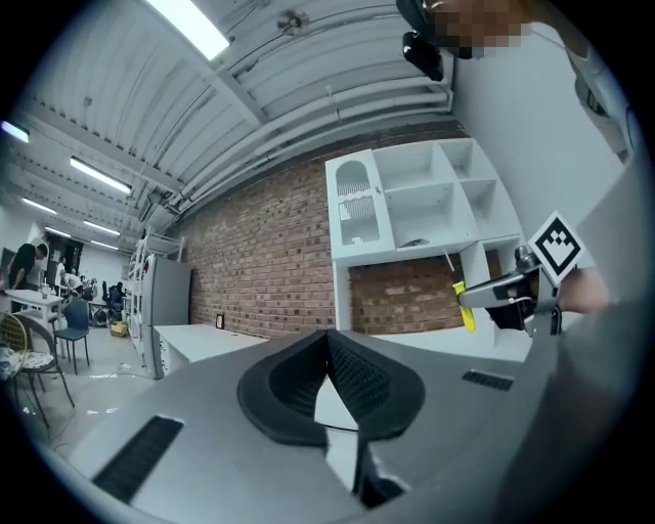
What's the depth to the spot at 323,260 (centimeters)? 112.5 cm.
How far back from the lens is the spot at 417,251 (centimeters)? 68.7 cm.
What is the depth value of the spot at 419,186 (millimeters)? 689 mm.
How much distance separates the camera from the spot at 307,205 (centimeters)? 128.8 cm.
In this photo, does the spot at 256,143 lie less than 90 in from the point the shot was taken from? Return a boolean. True
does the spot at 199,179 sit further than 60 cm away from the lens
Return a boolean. True
